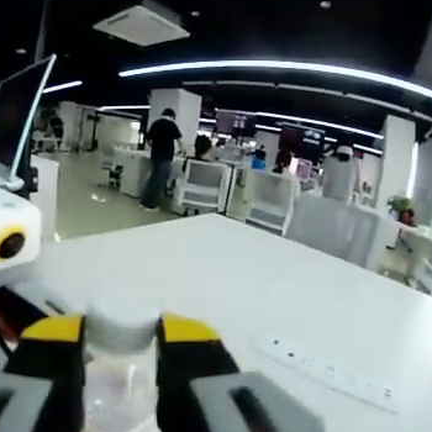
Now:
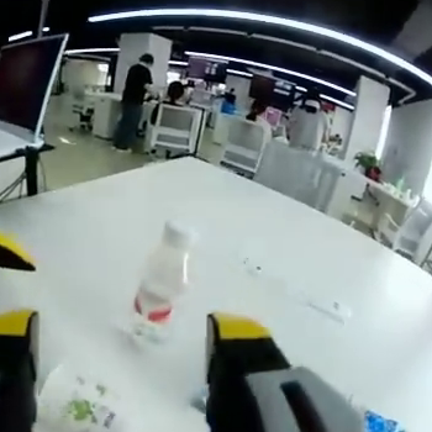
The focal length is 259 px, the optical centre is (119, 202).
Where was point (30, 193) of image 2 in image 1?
hidden
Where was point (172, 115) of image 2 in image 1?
[200, 171]
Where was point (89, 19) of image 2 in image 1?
[119, 73]
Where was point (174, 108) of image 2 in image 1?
[203, 163]
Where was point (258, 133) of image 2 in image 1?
[285, 186]
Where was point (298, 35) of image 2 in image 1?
[323, 79]
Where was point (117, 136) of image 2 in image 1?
[146, 194]
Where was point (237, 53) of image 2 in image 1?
[266, 108]
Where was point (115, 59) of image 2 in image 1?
[146, 117]
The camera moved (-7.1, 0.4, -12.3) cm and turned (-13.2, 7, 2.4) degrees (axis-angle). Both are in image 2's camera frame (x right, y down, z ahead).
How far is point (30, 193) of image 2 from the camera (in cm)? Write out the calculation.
Same point in image 1: hidden, so can't triangulate
Depth by eye: about 74.0 cm
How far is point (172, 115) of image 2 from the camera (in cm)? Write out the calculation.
Same point in image 1: (200, 171)
Lens distortion: too large to triangulate
Depth by eye: about 276.0 cm
